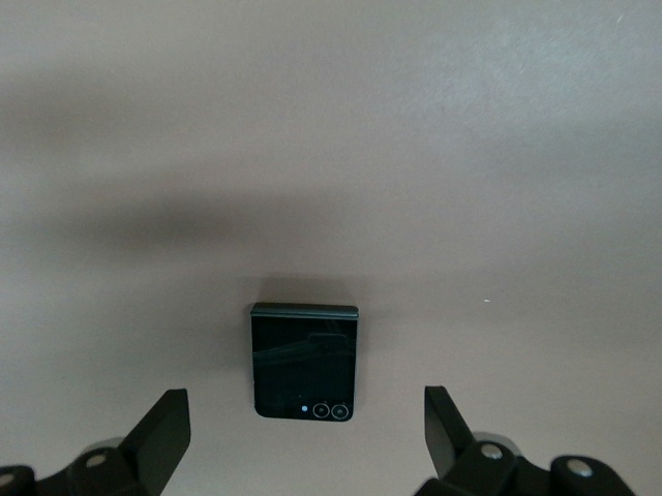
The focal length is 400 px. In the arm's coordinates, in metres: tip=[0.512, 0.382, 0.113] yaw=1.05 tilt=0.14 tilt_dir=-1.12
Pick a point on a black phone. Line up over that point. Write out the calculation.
Black phone: pixel (304, 343)
Where the gripper would land: (328, 299)
Error right in the image ≈ -0.014 m
Error up in the image ≈ -0.025 m
Image right, in the arm's axes = (cos(yaw), sin(yaw)) = (cos(1.05), sin(1.05)) = (0.498, 0.867)
Image up, in the arm's axes = (-sin(yaw), cos(yaw)) = (-0.867, 0.498)
Move = error right × image right + error up × image up = -0.014 × (0.498, 0.867) + (-0.025) × (-0.867, 0.498) = (0.015, -0.025) m
Target = tip + move = (0.512, 0.382) + (0.015, -0.025) = (0.527, 0.357) m
Length of the move = √(0.015² + (-0.025)²) = 0.029 m
Already lined up (within 0.02 m)? 0.029 ≥ 0.02, so no
